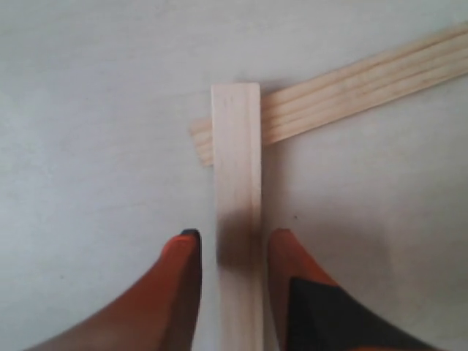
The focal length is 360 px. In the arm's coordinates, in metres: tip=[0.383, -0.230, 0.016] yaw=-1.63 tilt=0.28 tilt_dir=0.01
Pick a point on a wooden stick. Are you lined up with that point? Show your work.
Wooden stick: at (402, 71)
Going straight down, the gripper lands at: (237, 248)
Gap right in the picture: about 0.061 m
Gap up in the picture: about 0.064 m
Picture right, in the arm's axes = (cos(yaw), sin(yaw)) = (cos(-1.63), sin(-1.63)) = (-0.059, -0.998)
Picture up, in the arm's axes = (-sin(yaw), cos(yaw)) = (0.998, -0.059)
Move = gap right * picture right + gap up * picture up = 0.061 * (-0.059, -0.998) + 0.064 * (0.998, -0.059) = (0.060, -0.065) m
New position = tip + move = (0.383, -0.230) + (0.060, -0.065) = (0.443, -0.295) m
Distance to move = sqrt(0.060^2 + (-0.065)^2) = 0.088 m
Lined up (within 0.02 m)? 0.088 >= 0.02, so no
